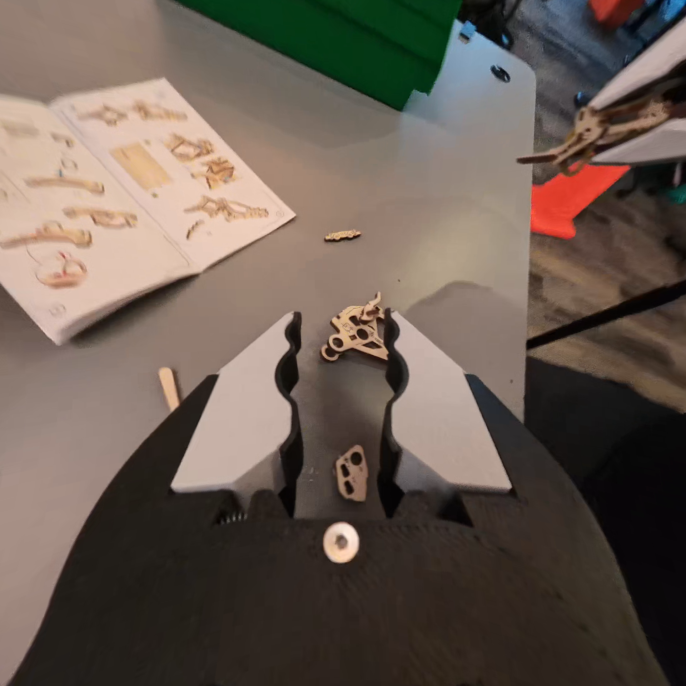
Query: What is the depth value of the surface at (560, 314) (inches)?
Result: 51.7 inches or so.
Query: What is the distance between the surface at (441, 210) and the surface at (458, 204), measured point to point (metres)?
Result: Roughly 0.027 metres.
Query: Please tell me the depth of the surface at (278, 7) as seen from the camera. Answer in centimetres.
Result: About 26.4 centimetres from the camera.
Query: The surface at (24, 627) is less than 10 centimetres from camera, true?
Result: no
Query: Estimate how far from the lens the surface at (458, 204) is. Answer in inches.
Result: Looks like 11.8 inches.
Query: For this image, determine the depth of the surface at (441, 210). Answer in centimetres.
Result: The surface at (441, 210) sits about 29.0 centimetres away.
